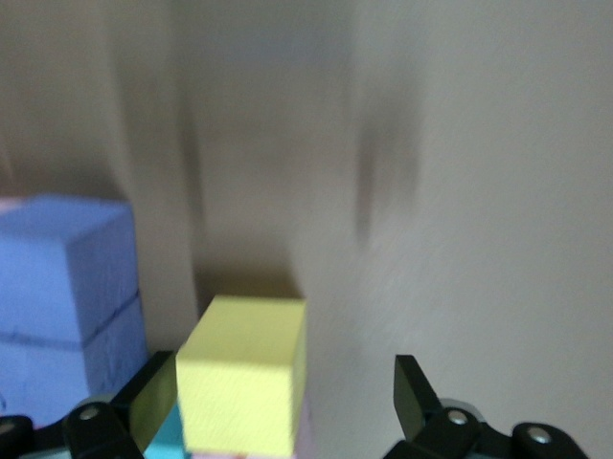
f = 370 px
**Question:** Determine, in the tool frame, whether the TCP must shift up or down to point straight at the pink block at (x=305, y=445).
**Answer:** down

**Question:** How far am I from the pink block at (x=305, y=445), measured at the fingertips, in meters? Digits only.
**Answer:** 0.149

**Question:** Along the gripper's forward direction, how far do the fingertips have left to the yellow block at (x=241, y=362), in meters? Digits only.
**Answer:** 0.010

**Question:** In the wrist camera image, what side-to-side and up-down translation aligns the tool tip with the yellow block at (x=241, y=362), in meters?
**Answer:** left 0.022, up 0.000

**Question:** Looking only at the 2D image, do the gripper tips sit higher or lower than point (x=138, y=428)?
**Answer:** higher

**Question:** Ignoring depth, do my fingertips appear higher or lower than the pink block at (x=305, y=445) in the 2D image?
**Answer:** higher

